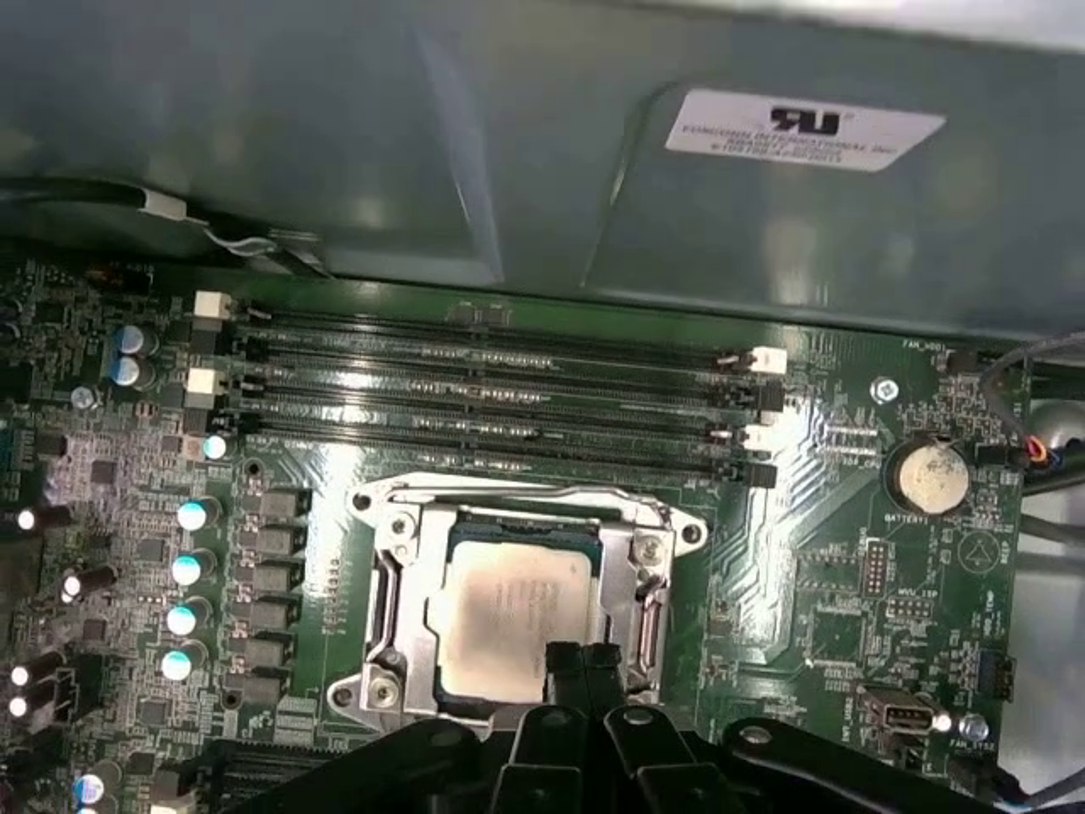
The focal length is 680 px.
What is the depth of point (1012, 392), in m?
0.19
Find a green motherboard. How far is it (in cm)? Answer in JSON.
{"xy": [850, 470], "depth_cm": 19.4}
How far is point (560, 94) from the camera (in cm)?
8.0
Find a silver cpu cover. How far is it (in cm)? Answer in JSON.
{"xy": [465, 609], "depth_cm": 18.4}
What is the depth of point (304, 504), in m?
0.19
